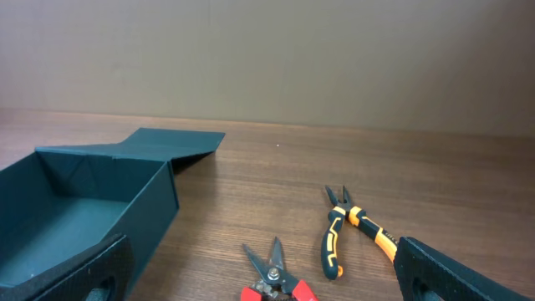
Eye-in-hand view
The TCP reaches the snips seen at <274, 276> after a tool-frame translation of zero inches right, six inches down and five inches forward.
